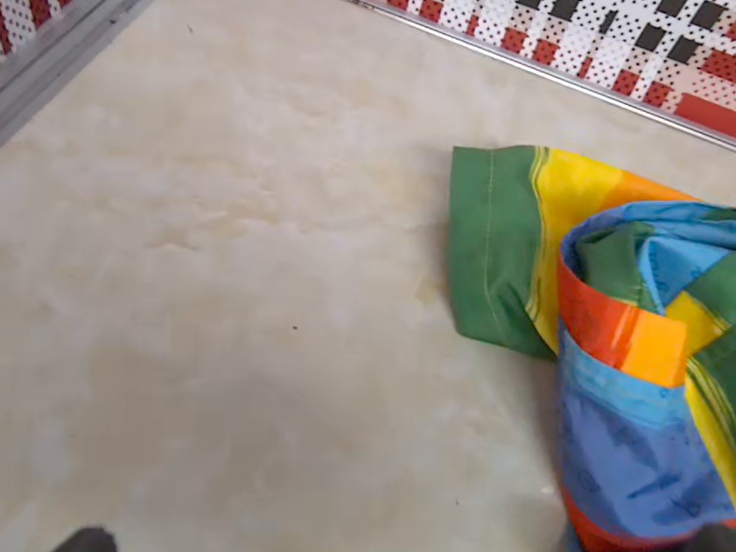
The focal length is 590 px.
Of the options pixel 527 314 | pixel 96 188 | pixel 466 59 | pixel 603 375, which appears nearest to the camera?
pixel 603 375

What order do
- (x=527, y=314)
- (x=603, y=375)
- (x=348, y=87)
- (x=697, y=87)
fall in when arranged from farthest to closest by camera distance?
(x=697, y=87), (x=348, y=87), (x=527, y=314), (x=603, y=375)

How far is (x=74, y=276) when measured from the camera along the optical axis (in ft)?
0.976

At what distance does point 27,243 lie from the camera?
0.302 metres

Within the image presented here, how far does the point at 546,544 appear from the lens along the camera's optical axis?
0.270 meters

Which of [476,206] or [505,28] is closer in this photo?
[476,206]

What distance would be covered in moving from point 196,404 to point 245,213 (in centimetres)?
10.8

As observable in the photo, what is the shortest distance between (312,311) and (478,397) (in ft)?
0.310

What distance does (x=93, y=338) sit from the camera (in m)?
0.283

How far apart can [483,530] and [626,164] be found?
0.940 feet

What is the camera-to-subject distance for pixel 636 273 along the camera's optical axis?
245mm

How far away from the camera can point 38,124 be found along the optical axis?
1.130 feet

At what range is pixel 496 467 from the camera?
11.19 inches

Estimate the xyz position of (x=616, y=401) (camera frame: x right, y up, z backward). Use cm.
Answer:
(10.3, -4.7, -24.0)

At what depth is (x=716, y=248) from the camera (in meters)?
0.250

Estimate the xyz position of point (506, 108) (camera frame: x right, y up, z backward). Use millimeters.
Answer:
(108, 121, -438)

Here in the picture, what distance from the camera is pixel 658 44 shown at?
48.6 centimetres

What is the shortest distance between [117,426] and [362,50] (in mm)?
304

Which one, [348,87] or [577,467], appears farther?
[348,87]

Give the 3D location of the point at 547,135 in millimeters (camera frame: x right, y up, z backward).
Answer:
(137, 101, -432)

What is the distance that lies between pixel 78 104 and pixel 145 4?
0.109 meters

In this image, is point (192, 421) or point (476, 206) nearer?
point (192, 421)
